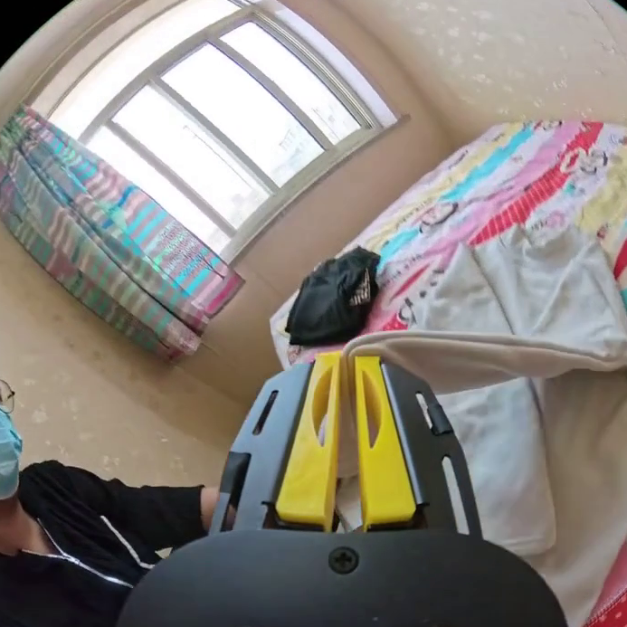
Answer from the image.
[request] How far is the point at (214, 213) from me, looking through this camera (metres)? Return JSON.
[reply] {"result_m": 1.568}
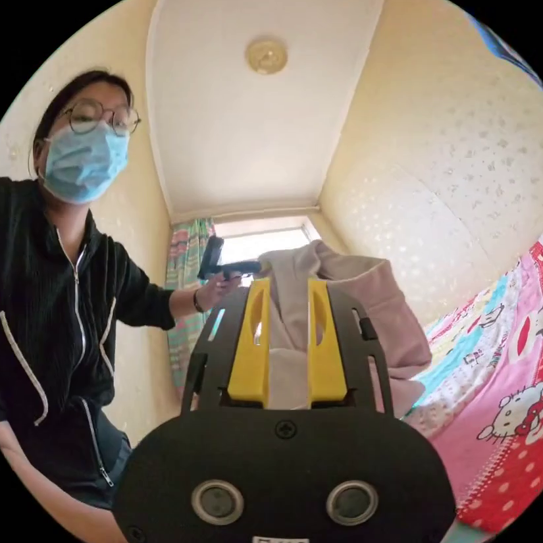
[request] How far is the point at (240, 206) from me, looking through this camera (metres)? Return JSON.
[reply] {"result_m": 2.880}
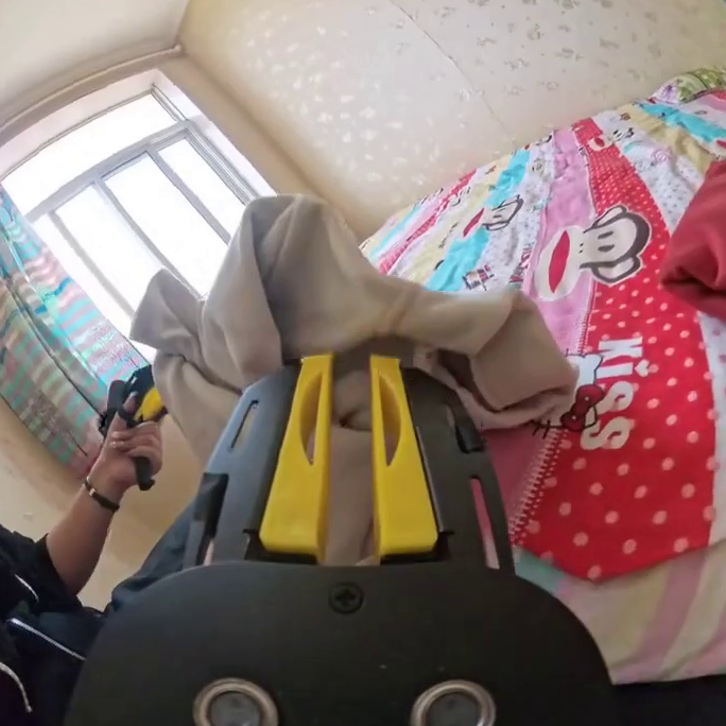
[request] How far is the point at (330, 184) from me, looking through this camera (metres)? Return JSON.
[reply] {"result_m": 2.042}
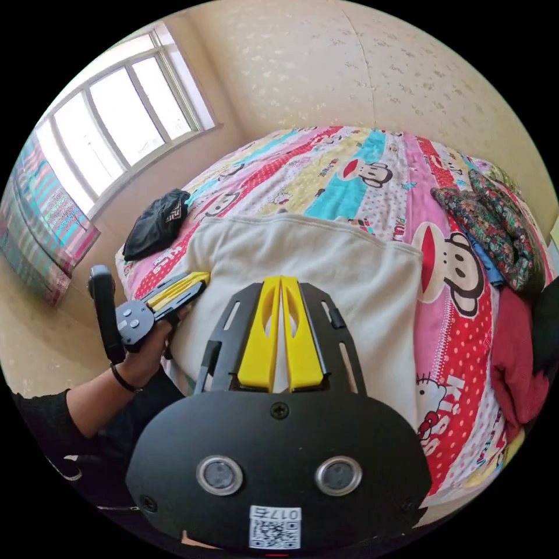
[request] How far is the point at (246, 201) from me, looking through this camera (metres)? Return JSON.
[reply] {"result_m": 0.456}
